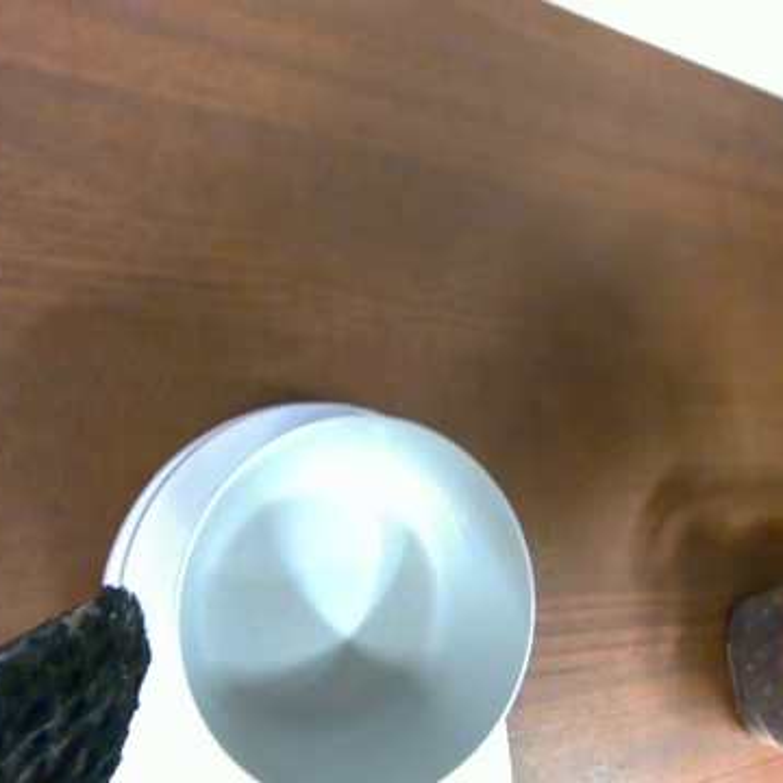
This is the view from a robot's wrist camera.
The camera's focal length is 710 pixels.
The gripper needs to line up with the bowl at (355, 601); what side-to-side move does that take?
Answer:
50mm left or so.
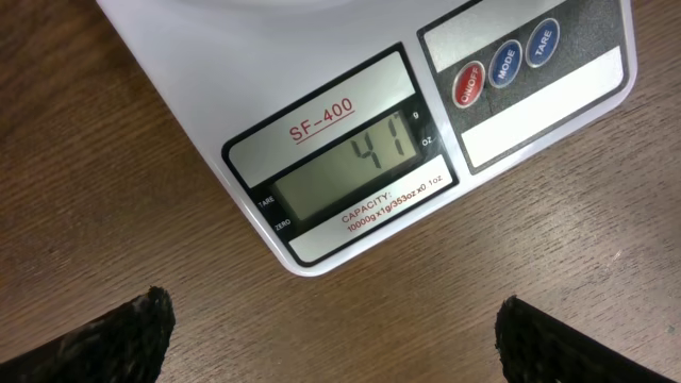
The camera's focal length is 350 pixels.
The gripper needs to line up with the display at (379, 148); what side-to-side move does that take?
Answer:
14mm right or so.
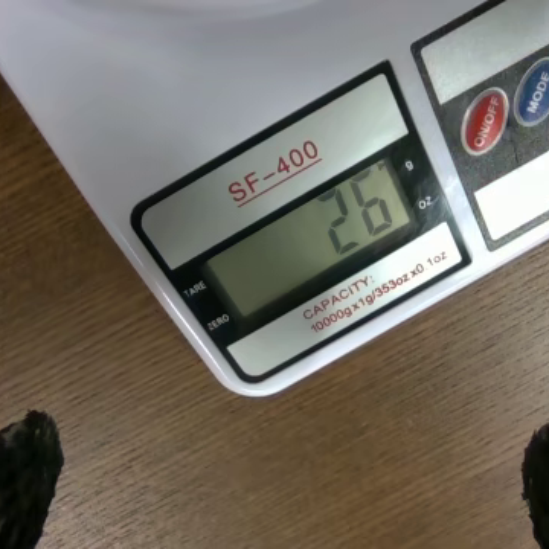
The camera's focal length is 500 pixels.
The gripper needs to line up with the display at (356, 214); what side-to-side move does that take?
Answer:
14mm right or so.
